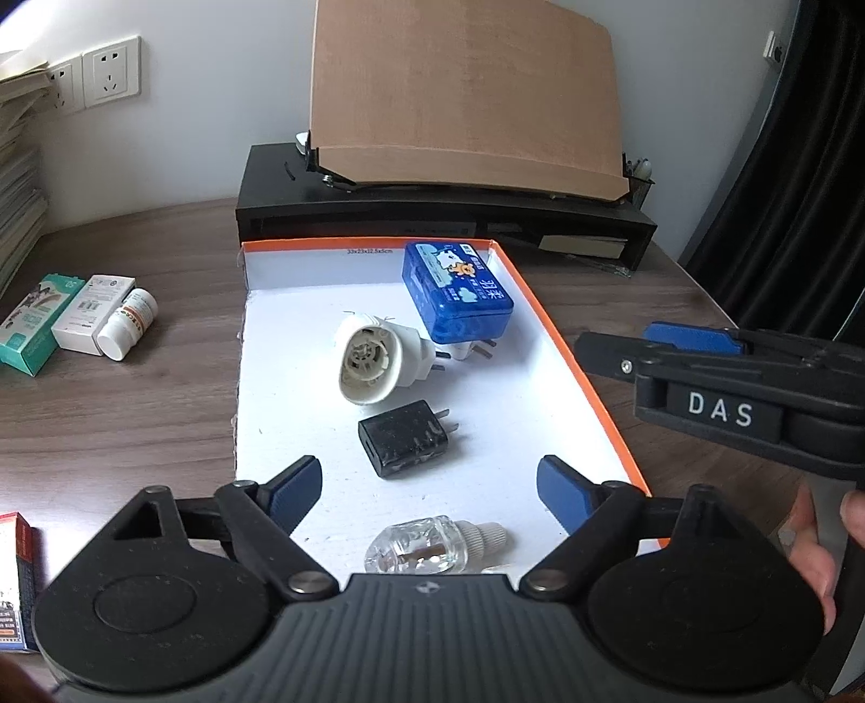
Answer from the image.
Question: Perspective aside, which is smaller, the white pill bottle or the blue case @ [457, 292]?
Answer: the white pill bottle

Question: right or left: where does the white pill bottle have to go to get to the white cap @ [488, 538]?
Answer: right

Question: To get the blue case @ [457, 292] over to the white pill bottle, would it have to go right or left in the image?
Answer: left

